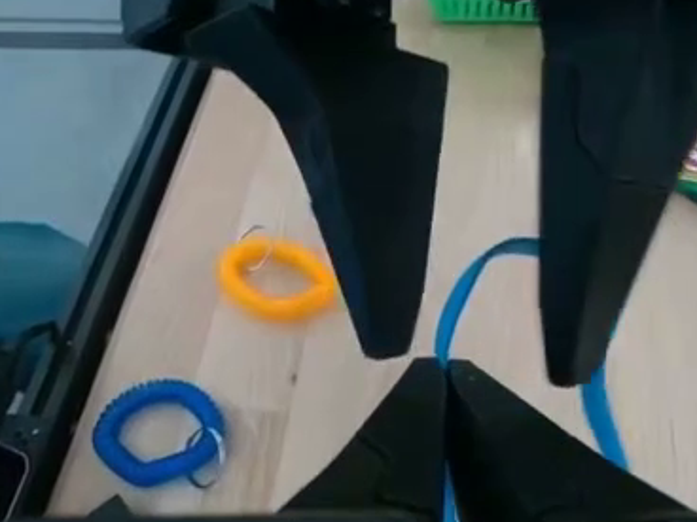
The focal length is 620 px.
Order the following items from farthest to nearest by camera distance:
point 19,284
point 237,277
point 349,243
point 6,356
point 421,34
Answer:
point 421,34 → point 19,284 → point 237,277 → point 6,356 → point 349,243

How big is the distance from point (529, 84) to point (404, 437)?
32.9 centimetres

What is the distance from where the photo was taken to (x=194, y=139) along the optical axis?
36.9 cm

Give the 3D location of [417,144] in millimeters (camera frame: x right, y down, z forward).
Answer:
(16, -27, 144)

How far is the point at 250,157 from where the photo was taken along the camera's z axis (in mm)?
355

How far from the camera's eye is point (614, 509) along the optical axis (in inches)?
2.23

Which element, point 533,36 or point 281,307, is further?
point 533,36

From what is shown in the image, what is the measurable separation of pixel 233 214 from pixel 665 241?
0.220 metres

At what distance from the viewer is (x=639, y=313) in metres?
0.271

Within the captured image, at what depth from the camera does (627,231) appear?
0.096m

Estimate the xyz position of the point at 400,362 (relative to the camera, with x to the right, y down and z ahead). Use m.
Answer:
(0.024, 0.046, 0.274)

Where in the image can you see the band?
(493, 331)

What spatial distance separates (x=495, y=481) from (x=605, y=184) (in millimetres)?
46

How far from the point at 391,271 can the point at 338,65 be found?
1.77 inches

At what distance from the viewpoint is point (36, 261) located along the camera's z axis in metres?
0.334

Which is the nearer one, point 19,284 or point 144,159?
point 19,284

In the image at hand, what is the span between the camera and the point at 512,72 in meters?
0.367

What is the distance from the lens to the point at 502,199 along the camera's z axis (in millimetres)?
316
